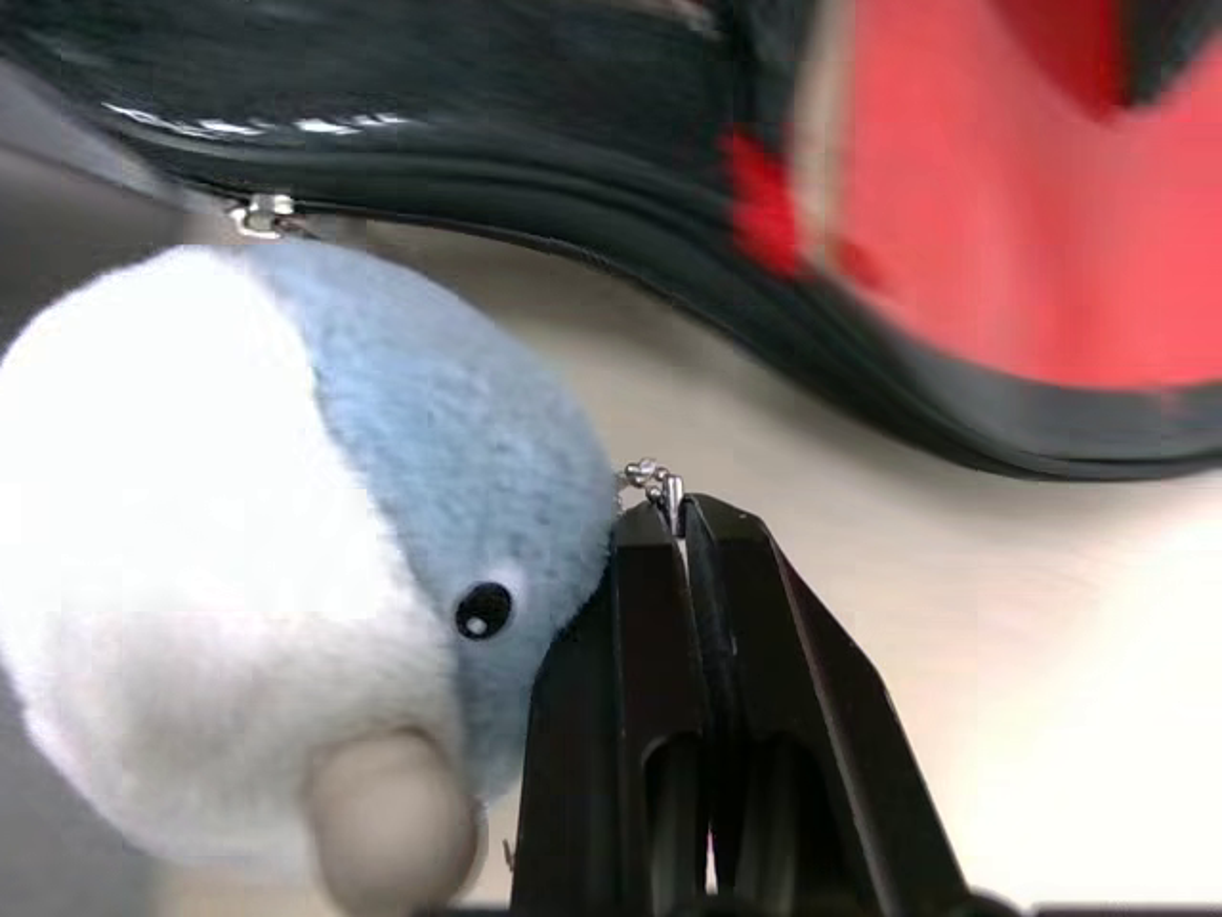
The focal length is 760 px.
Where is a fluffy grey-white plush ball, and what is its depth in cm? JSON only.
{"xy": [289, 554], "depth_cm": 6.8}
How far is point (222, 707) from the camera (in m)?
0.068
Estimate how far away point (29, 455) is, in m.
0.072
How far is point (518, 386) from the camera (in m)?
0.079
